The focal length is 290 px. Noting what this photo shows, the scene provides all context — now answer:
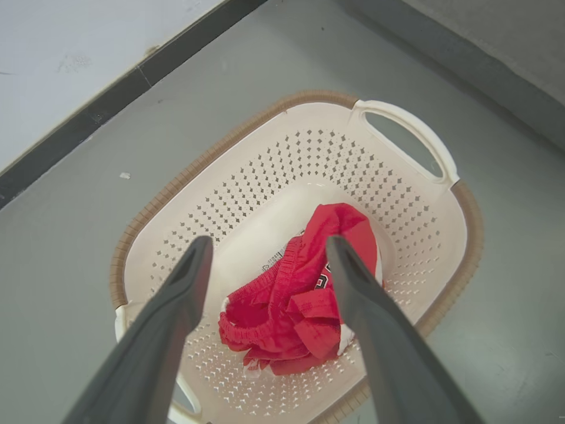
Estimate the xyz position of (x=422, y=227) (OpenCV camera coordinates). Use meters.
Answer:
(0.143, 0.015, 0.293)

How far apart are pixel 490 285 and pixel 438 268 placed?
0.178 metres

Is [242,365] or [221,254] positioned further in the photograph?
[221,254]

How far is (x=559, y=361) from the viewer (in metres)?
0.326

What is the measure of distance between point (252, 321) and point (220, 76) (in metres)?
0.403

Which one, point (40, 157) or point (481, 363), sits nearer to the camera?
point (481, 363)

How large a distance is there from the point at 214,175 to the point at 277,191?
11.8 centimetres

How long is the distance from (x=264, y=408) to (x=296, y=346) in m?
0.065

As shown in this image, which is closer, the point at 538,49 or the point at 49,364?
the point at 538,49

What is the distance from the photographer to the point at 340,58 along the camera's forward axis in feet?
1.600

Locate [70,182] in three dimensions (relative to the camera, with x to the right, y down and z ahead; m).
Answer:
(-0.340, -0.047, 0.449)

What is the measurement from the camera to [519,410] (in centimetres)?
31.0

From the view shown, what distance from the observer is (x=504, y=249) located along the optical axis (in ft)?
1.235

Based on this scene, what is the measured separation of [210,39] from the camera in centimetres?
51.2

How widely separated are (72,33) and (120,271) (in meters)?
0.334

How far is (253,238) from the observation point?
0.387 metres

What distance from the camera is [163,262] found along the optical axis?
296 mm

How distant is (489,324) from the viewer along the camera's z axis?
34.7cm

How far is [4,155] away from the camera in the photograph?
0.398 meters

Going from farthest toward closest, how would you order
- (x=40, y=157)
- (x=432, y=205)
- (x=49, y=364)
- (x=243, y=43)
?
(x=243, y=43)
(x=40, y=157)
(x=49, y=364)
(x=432, y=205)

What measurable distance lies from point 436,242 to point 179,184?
24.7 cm

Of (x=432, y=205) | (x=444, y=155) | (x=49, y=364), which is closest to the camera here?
(x=444, y=155)

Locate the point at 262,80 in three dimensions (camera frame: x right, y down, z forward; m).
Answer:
(-0.033, -0.220, 0.485)
